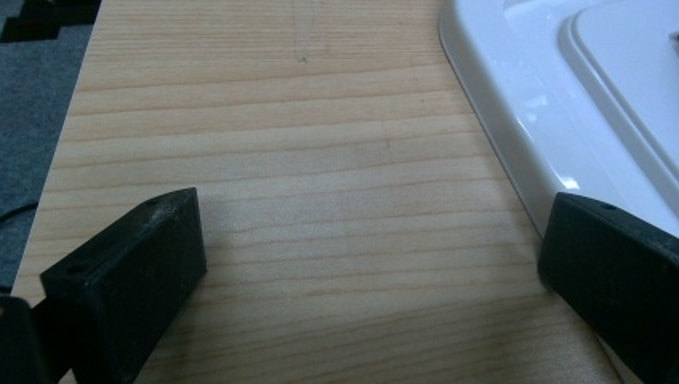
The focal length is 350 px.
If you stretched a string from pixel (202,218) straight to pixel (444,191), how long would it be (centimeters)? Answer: Approximately 7.2 cm
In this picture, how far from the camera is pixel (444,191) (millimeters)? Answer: Approximately 106 mm
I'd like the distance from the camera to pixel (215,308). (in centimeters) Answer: Approximately 9.1 cm
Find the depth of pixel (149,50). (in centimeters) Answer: Approximately 13.0 cm
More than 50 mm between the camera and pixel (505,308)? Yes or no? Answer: Yes
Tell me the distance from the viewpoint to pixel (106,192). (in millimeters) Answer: Approximately 105 mm
